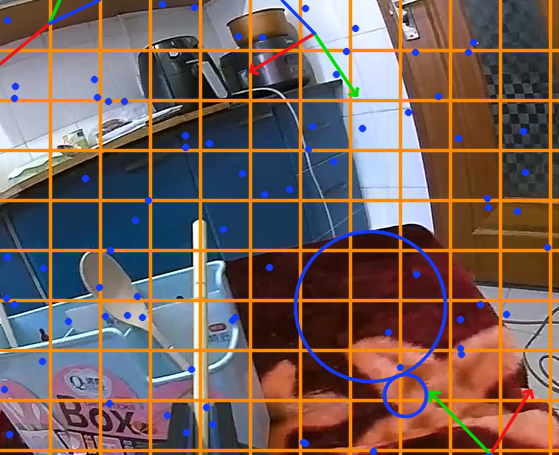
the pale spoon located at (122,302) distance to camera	23.8 centimetres
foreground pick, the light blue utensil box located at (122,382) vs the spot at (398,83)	The light blue utensil box located at (122,382)
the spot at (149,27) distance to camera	147.4 centimetres
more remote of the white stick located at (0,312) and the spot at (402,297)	The spot at (402,297)
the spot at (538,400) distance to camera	21.3 centimetres
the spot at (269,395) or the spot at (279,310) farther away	The spot at (279,310)
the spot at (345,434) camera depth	23.8 centimetres
